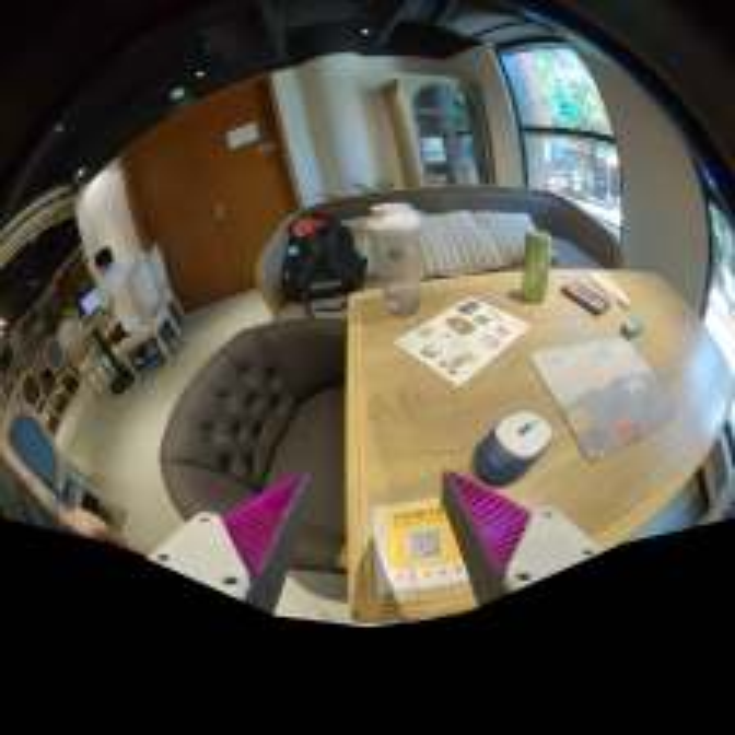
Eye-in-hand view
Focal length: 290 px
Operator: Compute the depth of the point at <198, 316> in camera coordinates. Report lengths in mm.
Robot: 2865 millimeters
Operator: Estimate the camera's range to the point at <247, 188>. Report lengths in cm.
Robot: 239.5 centimeters
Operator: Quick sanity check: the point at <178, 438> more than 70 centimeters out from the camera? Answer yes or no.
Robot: No
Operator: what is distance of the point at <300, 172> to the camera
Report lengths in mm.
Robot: 2347 millimeters
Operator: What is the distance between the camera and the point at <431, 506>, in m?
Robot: 0.281 meters
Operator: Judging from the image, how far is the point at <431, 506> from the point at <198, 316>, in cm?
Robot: 336.4 centimeters
